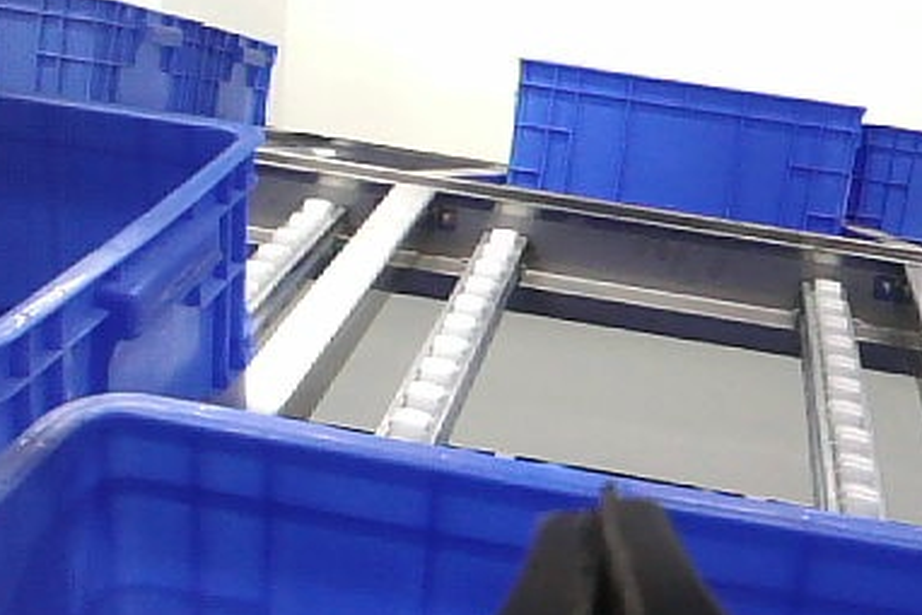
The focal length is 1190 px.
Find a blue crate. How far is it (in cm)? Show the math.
Position in the image: (744, 155)
Edges: (516, 123), (850, 171)
Apparent size = √((850 − 516)² + (171 − 123)²) = 337 px
Real size ≈ 42.4 cm
Distance from the camera = focal length × real size ÷ apparent size = 1190 × 42.4 ÷ 337 = 149.7 cm
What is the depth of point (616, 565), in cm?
9.9
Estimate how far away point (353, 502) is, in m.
0.454
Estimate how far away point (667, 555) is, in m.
0.099
